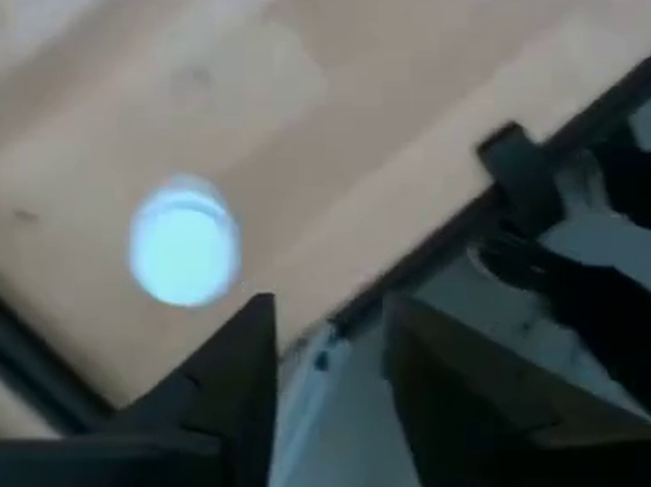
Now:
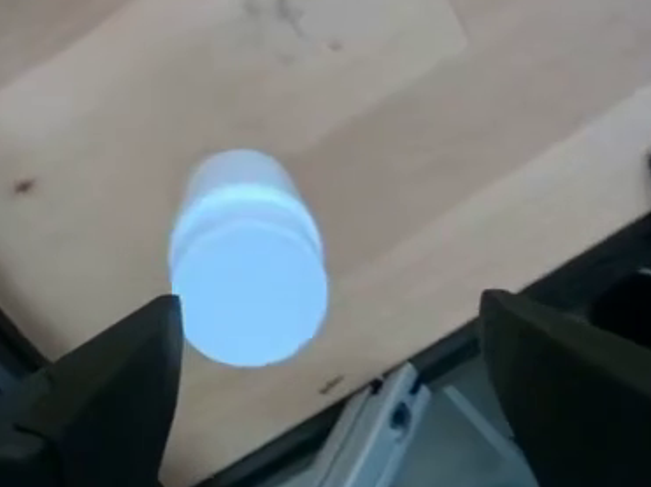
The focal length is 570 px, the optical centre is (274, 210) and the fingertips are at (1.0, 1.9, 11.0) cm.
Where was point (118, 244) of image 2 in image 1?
[97, 252]
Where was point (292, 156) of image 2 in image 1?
[218, 176]
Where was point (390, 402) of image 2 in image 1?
[313, 350]
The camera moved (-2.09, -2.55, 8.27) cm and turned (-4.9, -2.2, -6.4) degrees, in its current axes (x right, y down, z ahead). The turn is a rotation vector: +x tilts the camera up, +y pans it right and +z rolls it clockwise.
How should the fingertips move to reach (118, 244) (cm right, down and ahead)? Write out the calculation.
Same point in image 1: (97, 252)
Lens distortion: small
Corrected for the turn = (97, 252) rotated by (4.9, 2.2, 6.4) degrees = (120, 185)
Parallax in y = 185 - 244 = -59 px
Pixels from centre = 185 - 210 = -25 px
Depth = (focal length * move down - pixels from centre * move ahead) / parallax = (570 * (-2.55) - (-25) * 8.27) / (-59) = (-1453.5 - (-206.75)) / (-59) = -1246.75 / (-59) = 21.1 cm
Right of the camera = (x - centre x) * depth / focal length = (118 - 274) * 21.1 / 570 = -5.8 cm
Down from the camera = (y - centre y) * depth / focal length = (244 - 210) * 21.1 / 570 = 1.3 cm
From the fingertips = (right, down, depth) - fingertips = (-5.8, 1.3, 21.1) - (1.0, 1.9, 11.0) = (-6.8, -0.6, 10.1) cm
Between the fingers? no
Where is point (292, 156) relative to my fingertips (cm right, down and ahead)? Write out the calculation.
Same point in image 1: (218, 176)
Lens distortion: small
Corrected for the turn = (218, 176) rotated by (4.9, 2.2, 6.4) degrees = (246, 122)
Parallax in x = 246 - 292 = -46 px
Pixels from centre = 246 - 274 = -28 px
Depth = (focal length * move right - pixels from centre * move ahead) / parallax = (570 * (-2.09) - (-28) * 8.27) / (-46) = (-1191.3 - (-231.56)) / (-46) = -959.74 / (-46) = 20.9 cm
Right of the camera = (x - centre x) * depth / focal length = (292 - 274) * 20.9 / 570 = 0.7 cm
Down from the camera = (y - centre y) * depth / focal length = (156 - 210) * 20.9 / 570 = -2.0 cm
From the fingertips = (right, down, depth) - fingertips = (0.7, -2.0, 20.9) - (1.0, 1.9, 11.0) = (-0.3, -3.9, 9.9) cm
Between the fingers? no
